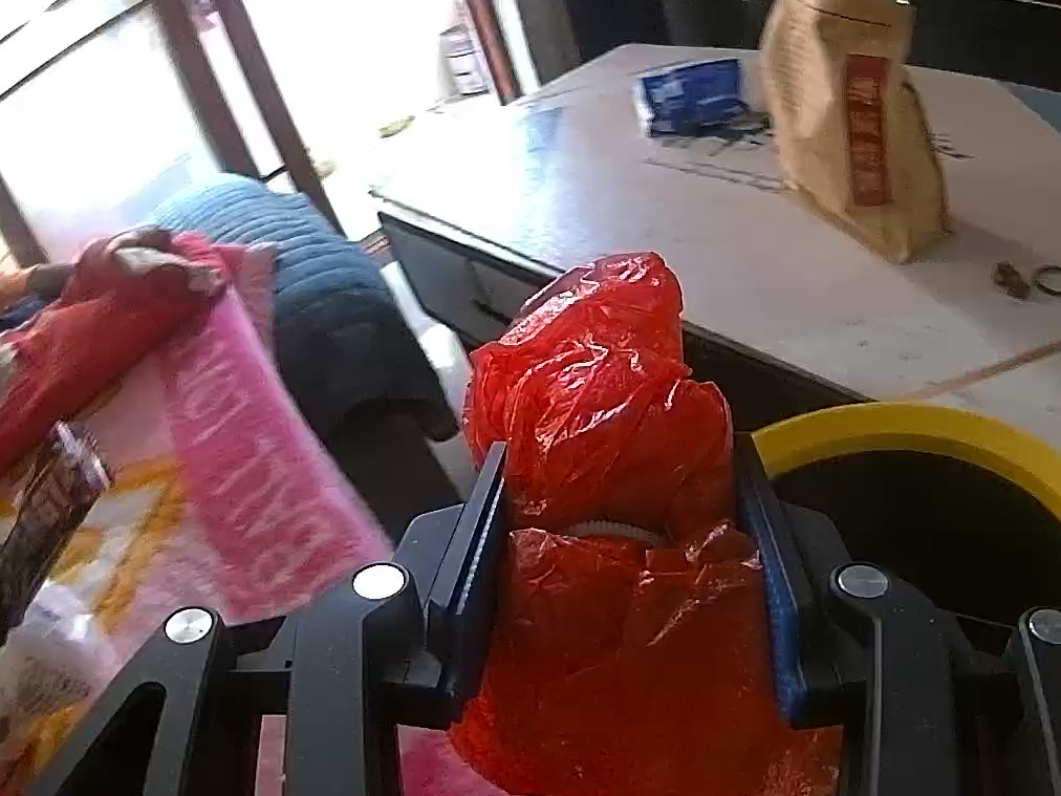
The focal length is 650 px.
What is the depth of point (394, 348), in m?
0.77
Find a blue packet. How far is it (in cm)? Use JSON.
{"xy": [691, 98], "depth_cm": 89.6}
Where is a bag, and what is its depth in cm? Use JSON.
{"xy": [853, 141], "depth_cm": 52.5}
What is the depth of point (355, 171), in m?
2.48
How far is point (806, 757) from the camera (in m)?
0.07
